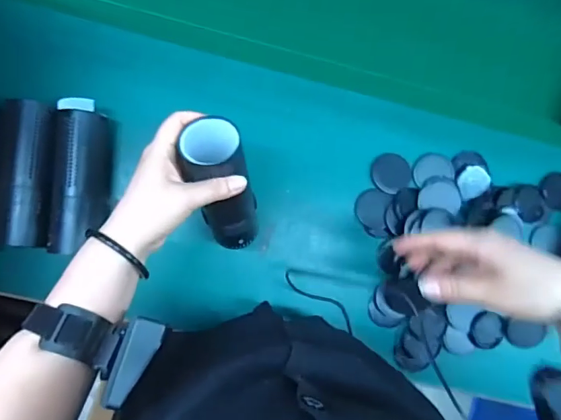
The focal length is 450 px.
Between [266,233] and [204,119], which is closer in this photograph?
[204,119]

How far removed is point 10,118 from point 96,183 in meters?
0.113

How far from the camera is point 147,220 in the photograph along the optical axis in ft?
1.210

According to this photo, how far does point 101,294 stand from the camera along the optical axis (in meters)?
0.357

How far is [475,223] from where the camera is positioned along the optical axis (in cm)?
55.5

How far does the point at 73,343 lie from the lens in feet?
1.061

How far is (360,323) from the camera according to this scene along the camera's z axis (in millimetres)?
567

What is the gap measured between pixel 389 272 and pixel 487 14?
52.2 centimetres

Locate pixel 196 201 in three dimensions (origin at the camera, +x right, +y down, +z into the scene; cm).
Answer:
(-7.0, -0.7, 37.8)

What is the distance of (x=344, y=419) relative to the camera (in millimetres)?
227

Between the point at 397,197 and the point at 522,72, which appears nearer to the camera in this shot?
the point at 397,197

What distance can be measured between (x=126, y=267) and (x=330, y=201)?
289 millimetres

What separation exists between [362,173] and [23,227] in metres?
0.408

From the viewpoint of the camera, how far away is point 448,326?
1.873 ft

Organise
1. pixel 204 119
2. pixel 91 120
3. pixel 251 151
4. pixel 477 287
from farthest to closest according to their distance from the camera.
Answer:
pixel 251 151, pixel 91 120, pixel 204 119, pixel 477 287

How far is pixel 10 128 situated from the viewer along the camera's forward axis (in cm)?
51.7

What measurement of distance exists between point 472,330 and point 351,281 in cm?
16.6

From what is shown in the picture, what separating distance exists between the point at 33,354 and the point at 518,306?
1.152 feet

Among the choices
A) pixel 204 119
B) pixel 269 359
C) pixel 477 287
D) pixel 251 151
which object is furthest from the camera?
pixel 251 151

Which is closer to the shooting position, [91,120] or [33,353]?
[33,353]

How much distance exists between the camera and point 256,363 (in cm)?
30.5

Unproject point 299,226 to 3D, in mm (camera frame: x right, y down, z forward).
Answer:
(25, 22, 577)

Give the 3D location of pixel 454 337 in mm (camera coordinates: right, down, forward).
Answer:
(224, 164, 570)
